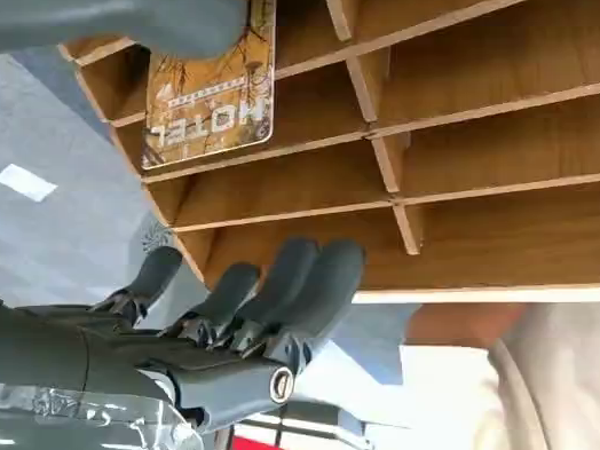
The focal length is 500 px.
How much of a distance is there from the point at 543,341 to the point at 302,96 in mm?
580

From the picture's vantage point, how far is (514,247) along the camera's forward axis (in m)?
0.18

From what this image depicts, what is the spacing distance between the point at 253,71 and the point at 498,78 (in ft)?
0.23

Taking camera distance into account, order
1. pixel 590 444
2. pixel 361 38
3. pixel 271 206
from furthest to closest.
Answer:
pixel 590 444 → pixel 271 206 → pixel 361 38

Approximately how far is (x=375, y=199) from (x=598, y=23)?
3.07 inches

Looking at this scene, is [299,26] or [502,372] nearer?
[299,26]

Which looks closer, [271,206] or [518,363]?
[271,206]

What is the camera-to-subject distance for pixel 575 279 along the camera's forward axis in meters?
0.17

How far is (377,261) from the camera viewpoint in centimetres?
20.1

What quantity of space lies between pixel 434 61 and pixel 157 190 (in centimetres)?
11.9

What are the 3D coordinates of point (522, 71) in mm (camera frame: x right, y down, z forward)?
(61, -42, 145)

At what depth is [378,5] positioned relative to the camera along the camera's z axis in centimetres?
14.6

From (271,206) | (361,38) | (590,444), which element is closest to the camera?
(361,38)

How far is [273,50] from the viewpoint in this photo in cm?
15.3

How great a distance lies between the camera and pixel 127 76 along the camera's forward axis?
0.19m

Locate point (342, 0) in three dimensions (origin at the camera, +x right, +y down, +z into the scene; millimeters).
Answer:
(11, -61, 138)

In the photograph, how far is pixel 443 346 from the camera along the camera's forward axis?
1.882ft

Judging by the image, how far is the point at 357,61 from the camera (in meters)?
0.15

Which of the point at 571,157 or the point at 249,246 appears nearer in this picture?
the point at 571,157

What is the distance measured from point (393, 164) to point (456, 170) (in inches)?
0.79

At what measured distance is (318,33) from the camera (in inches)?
5.98

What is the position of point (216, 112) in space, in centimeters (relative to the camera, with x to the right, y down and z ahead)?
(-2.7, -3.6, 16.0)

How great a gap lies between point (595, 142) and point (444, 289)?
2.57 inches
